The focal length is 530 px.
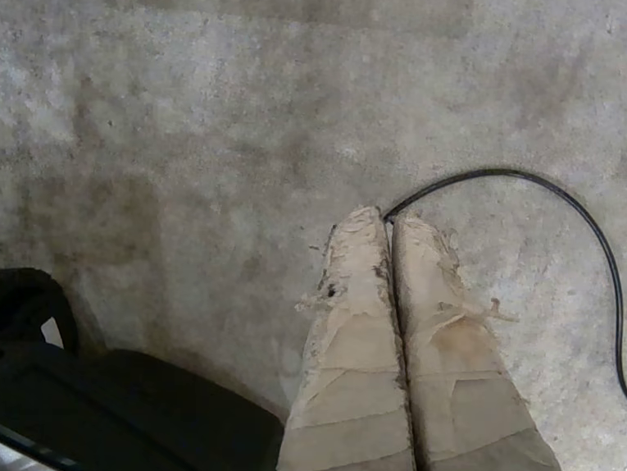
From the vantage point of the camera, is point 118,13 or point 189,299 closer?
point 118,13

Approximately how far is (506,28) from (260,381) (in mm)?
394

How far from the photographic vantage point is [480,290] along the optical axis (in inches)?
19.15

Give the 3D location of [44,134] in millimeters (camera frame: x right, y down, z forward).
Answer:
(-237, -88, 484)

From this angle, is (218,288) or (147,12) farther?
(218,288)

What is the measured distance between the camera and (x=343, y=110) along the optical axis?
0.451m

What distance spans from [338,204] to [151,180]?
0.556ft

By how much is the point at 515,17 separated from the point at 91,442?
424 millimetres

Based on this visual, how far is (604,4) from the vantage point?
40.6 centimetres

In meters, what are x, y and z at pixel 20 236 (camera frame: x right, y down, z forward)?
(-0.277, 0.002, 0.515)

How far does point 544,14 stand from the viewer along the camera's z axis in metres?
0.413

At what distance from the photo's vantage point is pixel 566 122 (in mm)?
434

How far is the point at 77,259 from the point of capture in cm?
51.7

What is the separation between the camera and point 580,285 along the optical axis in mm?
473

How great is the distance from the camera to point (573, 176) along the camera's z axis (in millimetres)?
445

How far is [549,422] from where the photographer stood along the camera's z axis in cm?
52.2

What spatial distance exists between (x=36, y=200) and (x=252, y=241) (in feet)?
0.665

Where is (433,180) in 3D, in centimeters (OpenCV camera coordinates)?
(10.5, -4.7, 45.9)

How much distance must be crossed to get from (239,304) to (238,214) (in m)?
0.090

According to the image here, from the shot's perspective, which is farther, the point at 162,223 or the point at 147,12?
the point at 162,223

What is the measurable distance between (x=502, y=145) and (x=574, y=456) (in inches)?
13.50
